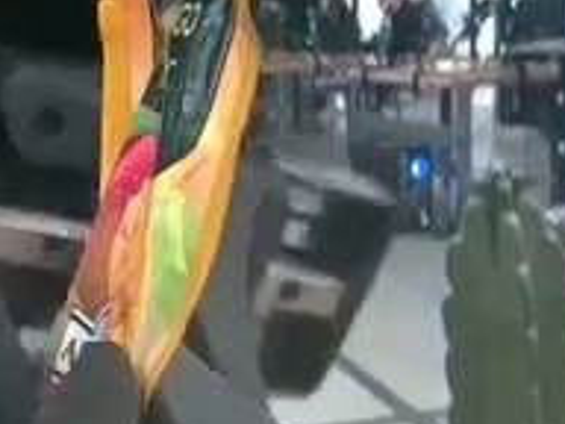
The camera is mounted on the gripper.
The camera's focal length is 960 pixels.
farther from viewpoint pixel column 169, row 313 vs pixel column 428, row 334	pixel column 428, row 334
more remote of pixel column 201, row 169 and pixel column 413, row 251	pixel column 413, row 251
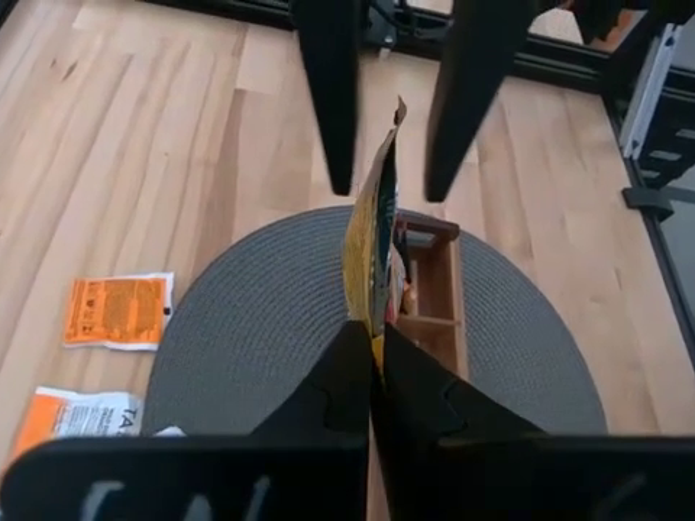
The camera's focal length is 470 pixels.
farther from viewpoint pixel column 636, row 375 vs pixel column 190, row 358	pixel column 636, row 375
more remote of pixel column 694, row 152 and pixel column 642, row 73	pixel column 694, row 152
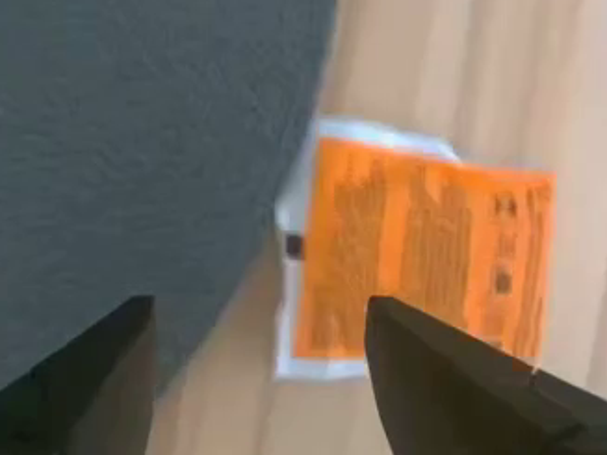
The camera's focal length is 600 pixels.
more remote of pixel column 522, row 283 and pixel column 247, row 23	pixel column 522, row 283
